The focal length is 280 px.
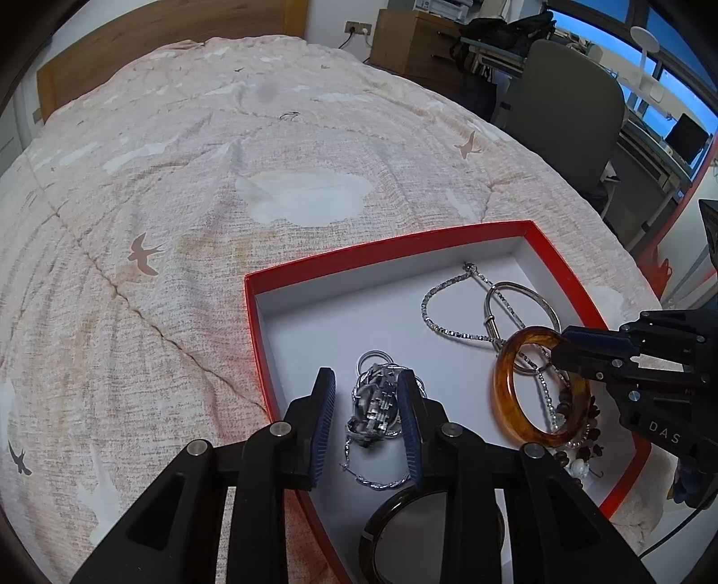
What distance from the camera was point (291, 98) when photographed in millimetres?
372

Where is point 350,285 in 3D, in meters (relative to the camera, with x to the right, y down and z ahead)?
(-0.008, -0.011, 0.156)

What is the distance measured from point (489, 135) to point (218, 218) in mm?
390

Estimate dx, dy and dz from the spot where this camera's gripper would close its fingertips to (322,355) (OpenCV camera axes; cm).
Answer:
(-2.1, -0.9, 0.9)

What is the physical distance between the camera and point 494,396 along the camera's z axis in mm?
140

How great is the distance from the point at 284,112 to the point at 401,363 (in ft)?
1.277

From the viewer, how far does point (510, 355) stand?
0.458ft

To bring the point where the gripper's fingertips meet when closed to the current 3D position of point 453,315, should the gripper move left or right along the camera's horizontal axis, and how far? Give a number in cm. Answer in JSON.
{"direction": "right", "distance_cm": 5.5}

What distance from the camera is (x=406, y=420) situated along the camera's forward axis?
88mm

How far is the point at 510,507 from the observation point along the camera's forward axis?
5.4 centimetres

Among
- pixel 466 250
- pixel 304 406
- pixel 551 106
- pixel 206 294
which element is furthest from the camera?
pixel 551 106

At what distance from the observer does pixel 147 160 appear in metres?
0.217

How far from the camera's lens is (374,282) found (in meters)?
0.162

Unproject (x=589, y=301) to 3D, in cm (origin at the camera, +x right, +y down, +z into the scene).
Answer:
(15.8, -0.3, 14.7)

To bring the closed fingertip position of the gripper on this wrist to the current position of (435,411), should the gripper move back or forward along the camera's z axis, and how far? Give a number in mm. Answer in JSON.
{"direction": "back", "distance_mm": 44}

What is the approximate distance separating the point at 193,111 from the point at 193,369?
0.464 meters

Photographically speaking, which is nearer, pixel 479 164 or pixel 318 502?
pixel 318 502

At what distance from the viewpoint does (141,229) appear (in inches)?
6.24

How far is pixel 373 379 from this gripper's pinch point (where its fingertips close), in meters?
0.006

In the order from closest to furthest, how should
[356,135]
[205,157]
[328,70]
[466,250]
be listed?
[466,250]
[205,157]
[356,135]
[328,70]

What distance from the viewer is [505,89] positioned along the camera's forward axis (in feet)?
3.633

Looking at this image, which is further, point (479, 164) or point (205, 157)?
point (479, 164)

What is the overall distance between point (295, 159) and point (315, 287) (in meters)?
0.162

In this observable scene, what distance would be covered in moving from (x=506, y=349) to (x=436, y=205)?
0.138 meters

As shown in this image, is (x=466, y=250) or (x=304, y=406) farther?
(x=466, y=250)

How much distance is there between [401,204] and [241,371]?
17.0 centimetres

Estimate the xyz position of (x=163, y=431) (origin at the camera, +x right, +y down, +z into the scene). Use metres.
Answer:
(-0.099, 0.061, 0.098)
